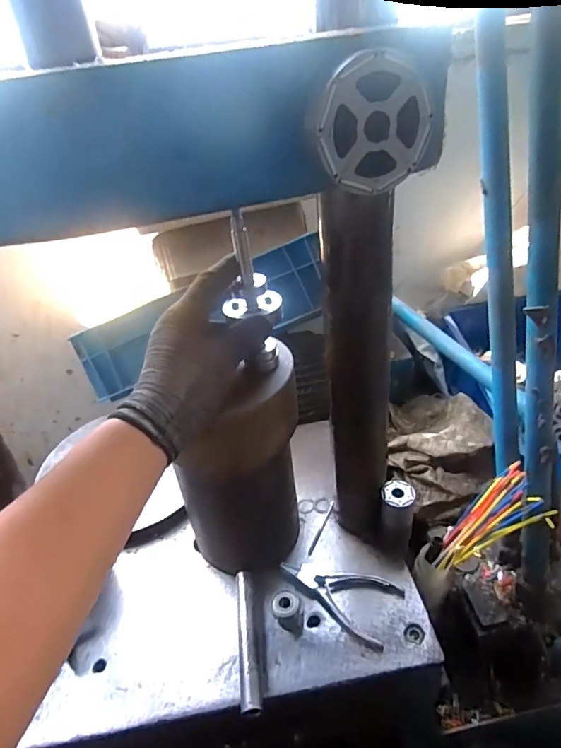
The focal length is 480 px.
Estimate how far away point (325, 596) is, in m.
0.528
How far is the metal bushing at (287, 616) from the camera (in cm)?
50.8
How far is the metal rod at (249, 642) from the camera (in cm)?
49.3
